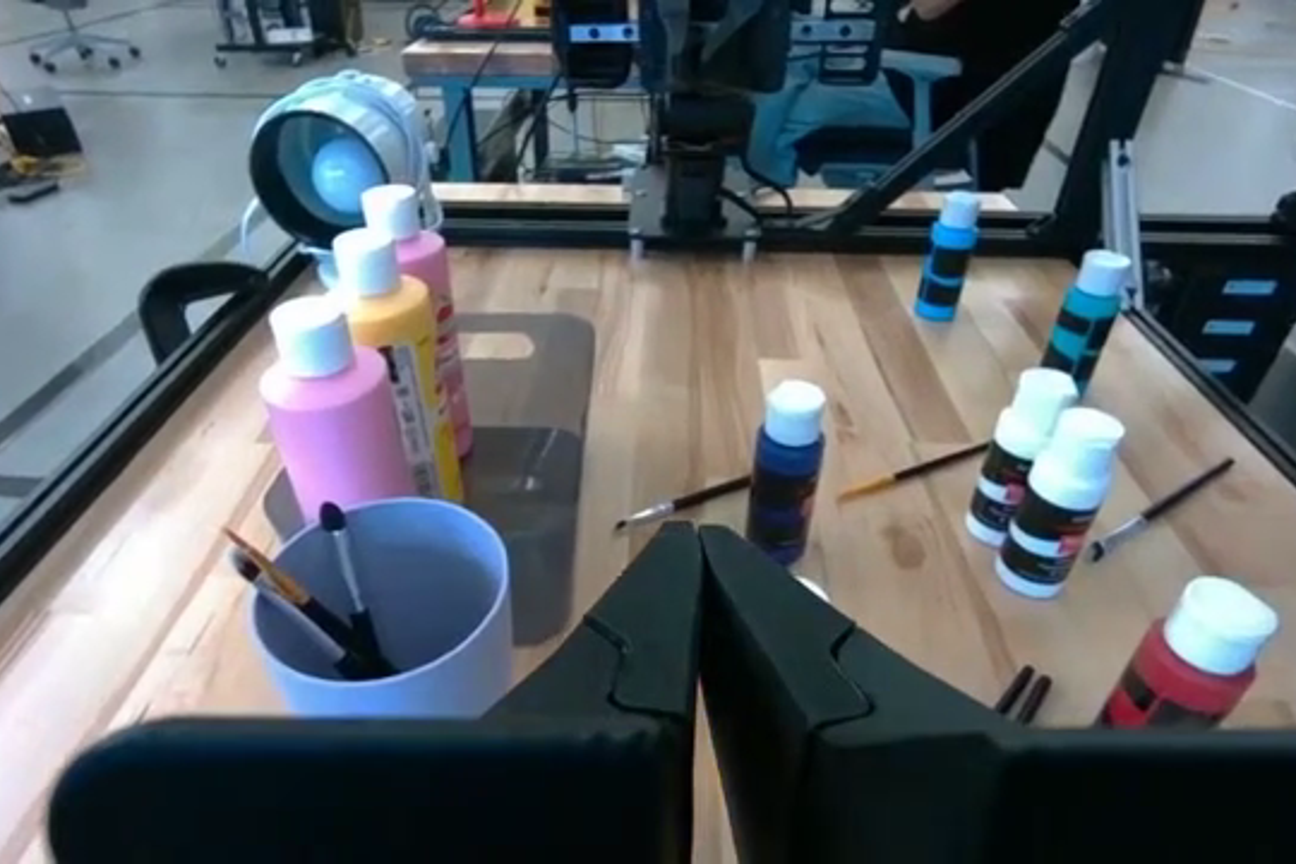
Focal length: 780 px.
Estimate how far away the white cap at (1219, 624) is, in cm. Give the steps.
True span ≈ 3.2 cm
Opposite edges: (1194, 664), (1244, 588)
Span in pixels = √((1244 − 1194)² + (664 − 588)²) = 91 px
Depth = focal length × true span ÷ span in pixels = 780 × 3.2 ÷ 91 = 27.4 cm
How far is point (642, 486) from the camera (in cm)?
47.6
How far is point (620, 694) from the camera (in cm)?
6.1
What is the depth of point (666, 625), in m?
0.07
